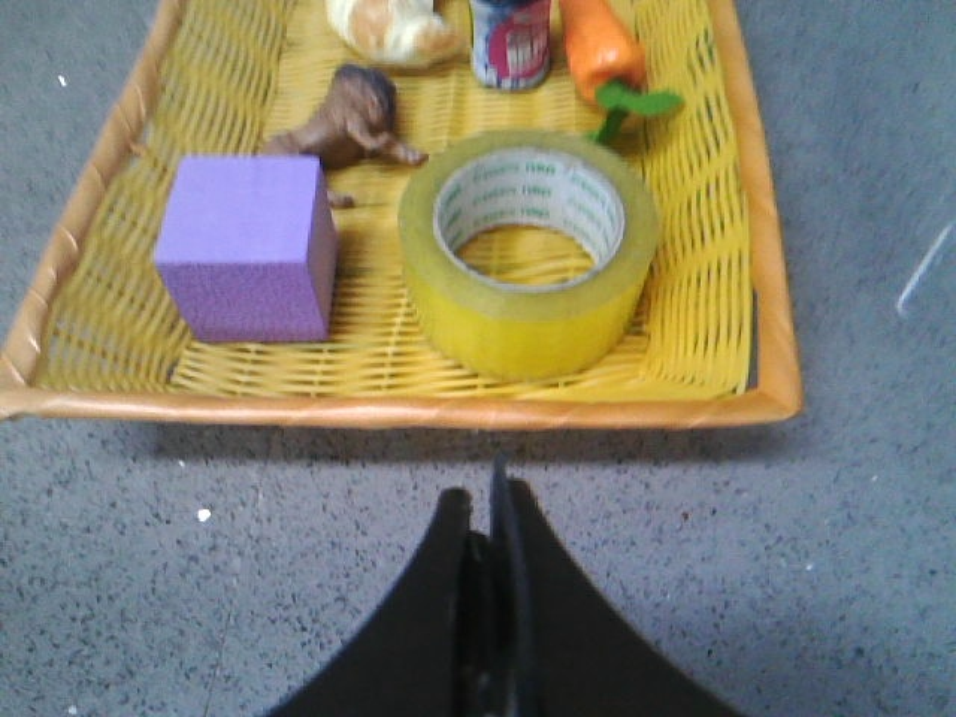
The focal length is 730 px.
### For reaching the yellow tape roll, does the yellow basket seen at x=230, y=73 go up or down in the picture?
down

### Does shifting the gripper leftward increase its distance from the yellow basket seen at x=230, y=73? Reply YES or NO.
NO

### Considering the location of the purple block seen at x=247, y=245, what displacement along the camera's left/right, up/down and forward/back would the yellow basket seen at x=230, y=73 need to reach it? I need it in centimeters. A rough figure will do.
right 5 centimetres, down 11 centimetres, back 13 centimetres

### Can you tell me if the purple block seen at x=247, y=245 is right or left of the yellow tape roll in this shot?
left

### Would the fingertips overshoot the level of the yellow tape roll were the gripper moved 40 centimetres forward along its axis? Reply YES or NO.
YES

